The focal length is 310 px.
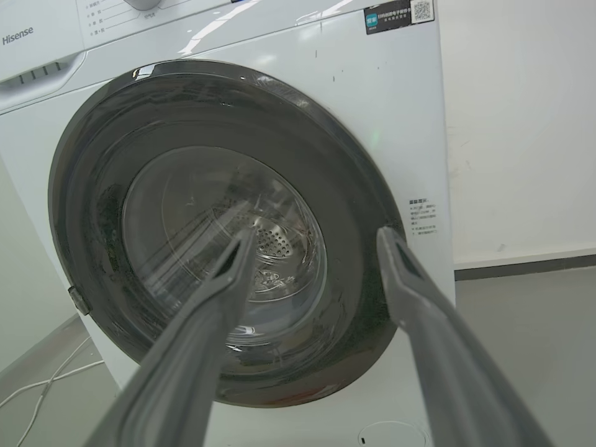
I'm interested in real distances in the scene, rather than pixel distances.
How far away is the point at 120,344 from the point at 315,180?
1.384 feet

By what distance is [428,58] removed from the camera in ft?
1.048

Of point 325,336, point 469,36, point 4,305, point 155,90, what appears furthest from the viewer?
point 4,305

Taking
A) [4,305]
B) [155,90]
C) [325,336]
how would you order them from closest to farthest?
[155,90] < [325,336] < [4,305]

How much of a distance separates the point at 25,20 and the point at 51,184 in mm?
215

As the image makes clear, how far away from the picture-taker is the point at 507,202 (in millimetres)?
911

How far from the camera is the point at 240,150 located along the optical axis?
1.244 ft

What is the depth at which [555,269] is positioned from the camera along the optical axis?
0.960 m

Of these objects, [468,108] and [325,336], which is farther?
[468,108]

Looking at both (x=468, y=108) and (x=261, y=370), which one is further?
(x=468, y=108)

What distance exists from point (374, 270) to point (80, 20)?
1.564ft

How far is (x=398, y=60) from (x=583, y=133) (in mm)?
834

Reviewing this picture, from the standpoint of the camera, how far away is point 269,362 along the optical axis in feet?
1.561

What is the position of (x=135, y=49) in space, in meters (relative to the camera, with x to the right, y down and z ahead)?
(-0.198, -0.212, 0.377)

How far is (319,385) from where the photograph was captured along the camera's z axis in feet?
1.480

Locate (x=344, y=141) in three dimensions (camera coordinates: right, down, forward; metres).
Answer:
(0.048, -0.086, 0.319)

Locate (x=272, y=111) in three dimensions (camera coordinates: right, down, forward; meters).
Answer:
(-0.028, -0.120, 0.328)

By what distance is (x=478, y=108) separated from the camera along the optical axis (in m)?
0.831

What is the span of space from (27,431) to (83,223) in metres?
0.883

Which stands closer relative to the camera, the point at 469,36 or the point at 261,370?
the point at 261,370

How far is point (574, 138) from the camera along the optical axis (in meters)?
0.806

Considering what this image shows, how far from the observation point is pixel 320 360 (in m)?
0.444

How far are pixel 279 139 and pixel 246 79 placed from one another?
0.225 ft
